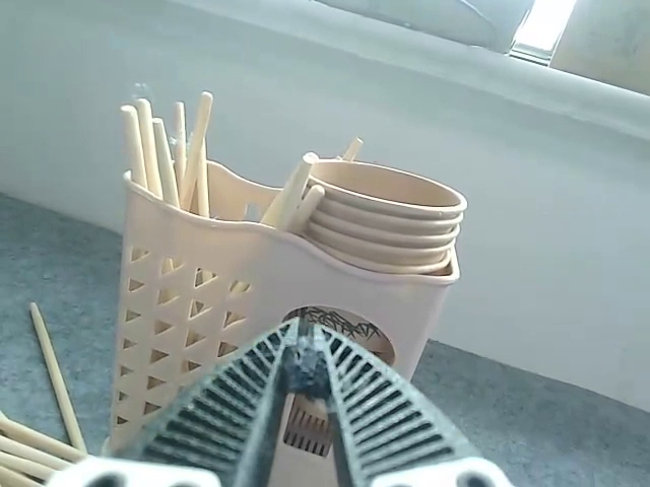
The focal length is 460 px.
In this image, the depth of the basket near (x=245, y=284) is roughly 0.19 meters.
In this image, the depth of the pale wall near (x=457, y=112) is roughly 0.41 meters.
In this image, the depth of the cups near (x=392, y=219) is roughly 0.17 meters.
